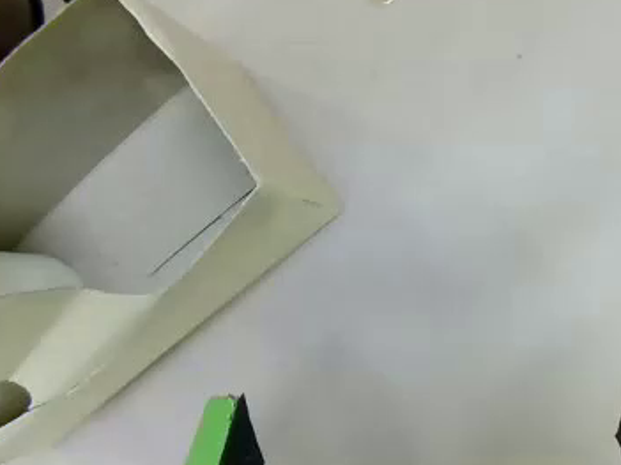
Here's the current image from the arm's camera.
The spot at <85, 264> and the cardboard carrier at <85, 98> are 0.082 metres apart.
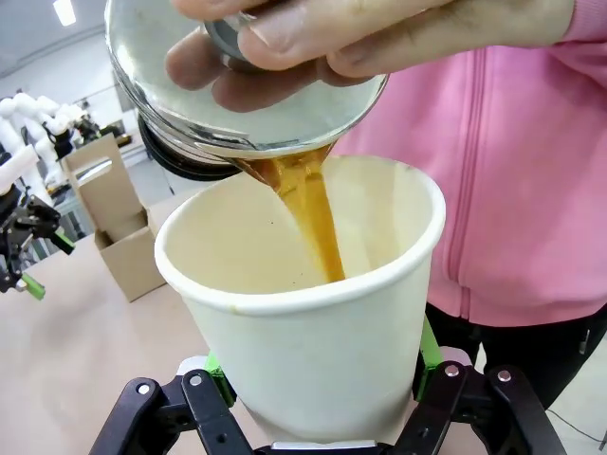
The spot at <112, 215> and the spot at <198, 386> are 0.474 metres apart.
